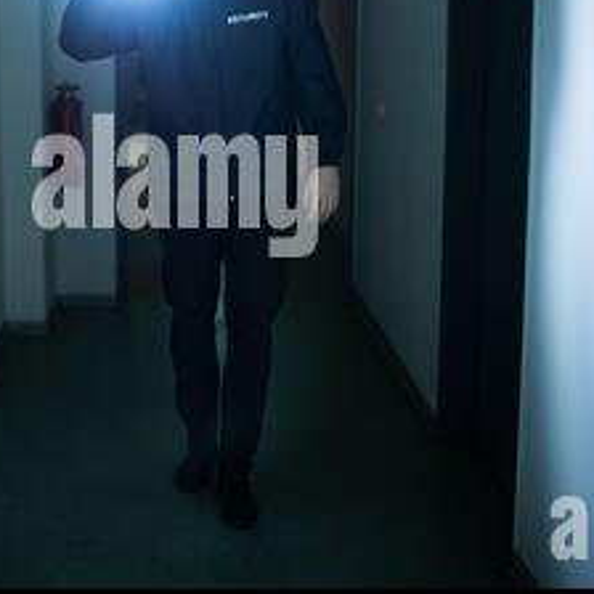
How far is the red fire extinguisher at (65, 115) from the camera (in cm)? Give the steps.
Edge pixels: (67, 82), (65, 134)
Real span ~ 21.8 cm
Span in the image = sqrt((67 - 65)**2 + (134 - 82)**2) = 52 px
Focal length ~ 1130 px
Depth = focal length * real span / span in the image = 1130 * 21.8 / 52 = 473.7 cm
